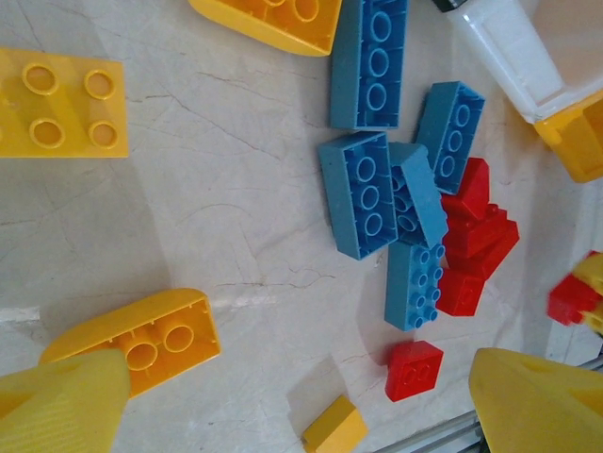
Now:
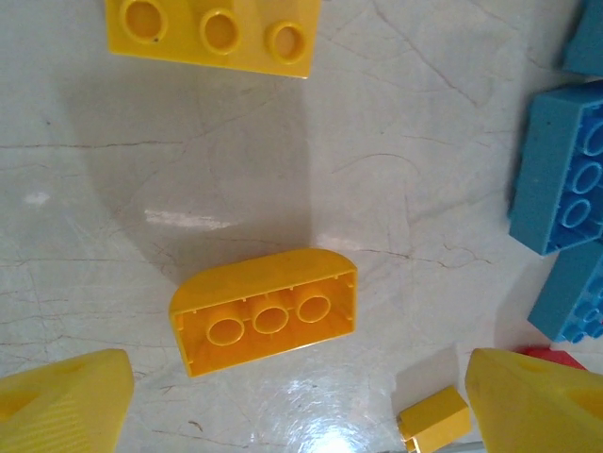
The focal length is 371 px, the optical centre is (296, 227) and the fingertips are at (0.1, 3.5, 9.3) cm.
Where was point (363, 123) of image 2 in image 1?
[191, 184]
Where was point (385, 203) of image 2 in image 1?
[228, 243]
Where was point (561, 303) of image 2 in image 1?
[399, 299]
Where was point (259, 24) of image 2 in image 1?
[79, 124]
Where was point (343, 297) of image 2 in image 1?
[202, 323]
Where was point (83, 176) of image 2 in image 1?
out of view
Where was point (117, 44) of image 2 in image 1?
out of view
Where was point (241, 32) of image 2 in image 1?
[65, 131]
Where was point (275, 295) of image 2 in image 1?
[141, 332]
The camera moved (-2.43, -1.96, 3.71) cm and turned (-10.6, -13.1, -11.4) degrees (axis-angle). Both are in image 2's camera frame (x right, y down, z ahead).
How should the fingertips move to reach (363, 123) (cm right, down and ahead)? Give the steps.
Match in image 1: (191, 184)
Lens distortion: small
With the camera's turn undone = (191, 184) rotated by (10.6, 13.1, 11.4) degrees = (293, 103)
Parallax in x = 293 − 363 = -70 px
Pixels from centre = 293 − 296 = -3 px
Depth = (focal length × move right − pixels from centre × move ahead) / parallax = (371 × (-2.43) − (-3) × 3.71) / (-70) = (-901.53 − (-11.13)) / (-70) = -890.4 / (-70) = 12.7 cm
Right of the camera = (x − centre x) × depth / focal length = (363 − 296) × 12.7 / 371 = 2.3 cm
Down from the camera = (y − centre y) × depth / focal length = (123 − 227) × 12.7 / 371 = -3.6 cm
From the fingertips = (right, down, depth) − fingertips = (2.3, -3.6, 12.7) − (0.1, 3.5, 9.3) = (2.2, -7.1, 3.4) cm
Would closing now pinch that exact spot? no
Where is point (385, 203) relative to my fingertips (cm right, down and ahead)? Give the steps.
Match in image 1: (228, 243)
Lens distortion: small
With the camera's turn undone = (228, 243) rotated by (10.6, 13.1, 11.4) degrees = (318, 169)
Parallax in x = 318 − 385 = -67 px
Pixels from centre = 318 − 296 = 22 px
Depth = (focal length × move right − pixels from centre × move ahead) / parallax = (371 × (-2.43) − 22 × 3.71) / (-67) = (-901.53 − 81.62) / (-67) = -983.15 / (-67) = 14.7 cm
Right of the camera = (x − centre x) × depth / focal length = (385 − 296) × 14.7 / 371 = 3.5 cm
Down from the camera = (y − centre y) × depth / focal length = (203 − 227) × 14.7 / 371 = -1.0 cm
From the fingertips = (right, down, depth) − fingertips = (3.5, -1.0, 14.7) − (0.1, 3.5, 9.3) = (3.4, -4.5, 5.4) cm
Would closing now pinch that exact spot? no
